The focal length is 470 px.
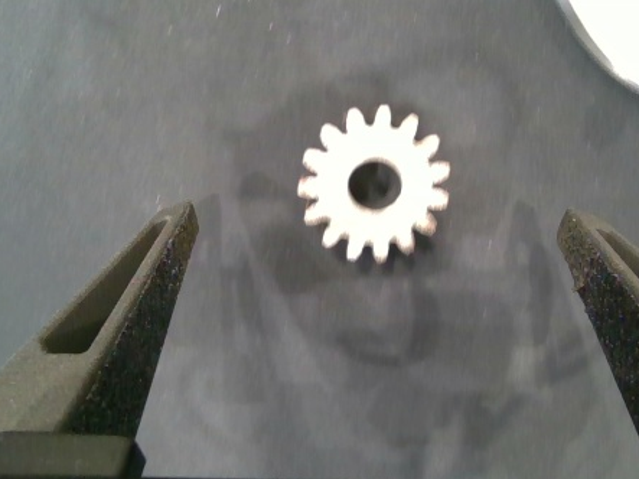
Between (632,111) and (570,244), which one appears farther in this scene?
(632,111)

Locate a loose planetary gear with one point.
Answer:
[374, 183]

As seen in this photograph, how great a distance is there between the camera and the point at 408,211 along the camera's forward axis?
132mm

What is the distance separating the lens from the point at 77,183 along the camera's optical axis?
15.1cm

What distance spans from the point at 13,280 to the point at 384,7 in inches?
5.83

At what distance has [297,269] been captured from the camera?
159 mm

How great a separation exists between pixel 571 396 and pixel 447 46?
0.440ft

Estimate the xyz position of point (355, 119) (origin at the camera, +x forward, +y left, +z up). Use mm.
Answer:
(127, -10, 33)

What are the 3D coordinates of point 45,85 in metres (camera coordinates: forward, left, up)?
(0.144, 0.083, 0.047)

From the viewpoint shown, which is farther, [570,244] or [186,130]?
[186,130]

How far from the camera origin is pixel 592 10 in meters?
0.136

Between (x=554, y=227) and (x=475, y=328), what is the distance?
45 millimetres

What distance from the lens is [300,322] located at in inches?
6.42

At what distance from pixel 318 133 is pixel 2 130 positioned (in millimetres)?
97

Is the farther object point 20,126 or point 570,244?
point 20,126

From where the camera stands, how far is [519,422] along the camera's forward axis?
0.174 meters

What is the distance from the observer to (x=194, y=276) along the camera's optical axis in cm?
15.9

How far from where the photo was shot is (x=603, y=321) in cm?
10.1
